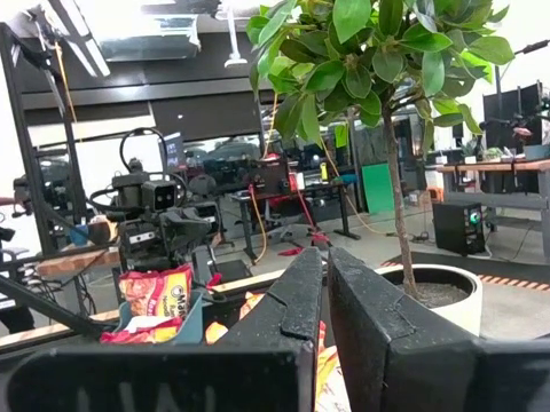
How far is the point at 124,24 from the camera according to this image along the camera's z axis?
343.1 centimetres

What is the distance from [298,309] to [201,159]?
462.4cm

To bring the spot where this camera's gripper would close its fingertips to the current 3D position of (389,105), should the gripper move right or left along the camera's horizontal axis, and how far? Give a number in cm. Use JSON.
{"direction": "right", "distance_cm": 7.0}

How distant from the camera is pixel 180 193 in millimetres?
659

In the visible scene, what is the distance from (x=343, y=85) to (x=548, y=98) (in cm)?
397.1

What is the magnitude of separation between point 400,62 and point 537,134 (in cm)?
376.3

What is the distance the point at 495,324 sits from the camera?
221.3cm

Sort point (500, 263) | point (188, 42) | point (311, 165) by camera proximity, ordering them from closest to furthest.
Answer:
point (500, 263), point (188, 42), point (311, 165)

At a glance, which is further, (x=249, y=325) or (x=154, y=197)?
(x=154, y=197)

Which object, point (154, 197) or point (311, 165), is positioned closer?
point (154, 197)

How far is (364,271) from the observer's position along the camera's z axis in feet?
0.28

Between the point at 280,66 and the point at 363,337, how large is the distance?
0.851 ft

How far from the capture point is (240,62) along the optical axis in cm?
457.8

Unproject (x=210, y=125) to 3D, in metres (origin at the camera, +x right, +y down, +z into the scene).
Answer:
(-0.782, -0.984, 4.586)

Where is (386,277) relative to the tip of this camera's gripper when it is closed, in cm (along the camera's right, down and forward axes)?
(11.1, 6.3, 31.0)

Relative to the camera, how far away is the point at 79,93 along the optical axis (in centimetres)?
422.4

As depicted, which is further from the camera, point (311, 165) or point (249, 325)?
point (311, 165)

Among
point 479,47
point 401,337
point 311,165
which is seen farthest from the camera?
point 311,165

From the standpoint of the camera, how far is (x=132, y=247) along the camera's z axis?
58.7 cm

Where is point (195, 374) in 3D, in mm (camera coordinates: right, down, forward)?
(-7, 16, 35)

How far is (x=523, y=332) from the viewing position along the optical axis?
81.95 inches

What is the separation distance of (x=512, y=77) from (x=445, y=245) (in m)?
2.00

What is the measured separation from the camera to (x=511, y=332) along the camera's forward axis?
2.10m

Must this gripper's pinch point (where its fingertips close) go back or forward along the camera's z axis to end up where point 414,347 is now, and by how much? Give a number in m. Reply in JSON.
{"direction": "back", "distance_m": 0.054}

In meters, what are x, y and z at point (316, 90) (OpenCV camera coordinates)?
(0.031, -0.084, 0.271)

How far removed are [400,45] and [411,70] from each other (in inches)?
0.74

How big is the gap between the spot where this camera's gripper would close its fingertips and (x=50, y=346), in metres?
0.71
